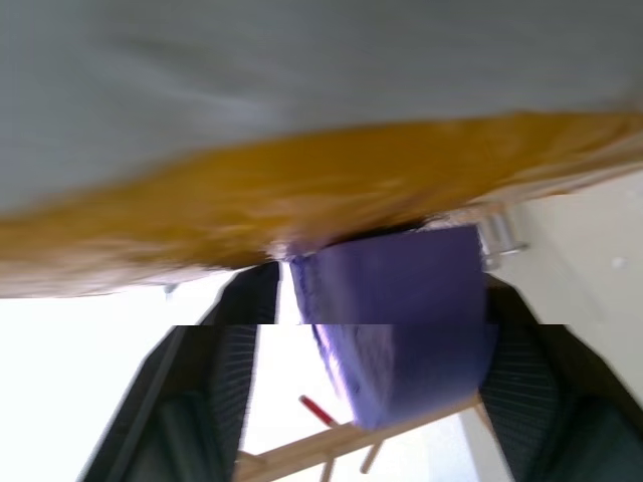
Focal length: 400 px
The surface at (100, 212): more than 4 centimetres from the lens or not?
yes
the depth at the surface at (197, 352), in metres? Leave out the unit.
0.070
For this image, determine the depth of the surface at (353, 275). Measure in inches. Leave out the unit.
2.8
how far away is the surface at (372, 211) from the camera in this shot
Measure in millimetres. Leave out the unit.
63
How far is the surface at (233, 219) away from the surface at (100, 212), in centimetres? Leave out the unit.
1.8
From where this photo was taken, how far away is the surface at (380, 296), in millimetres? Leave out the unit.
68
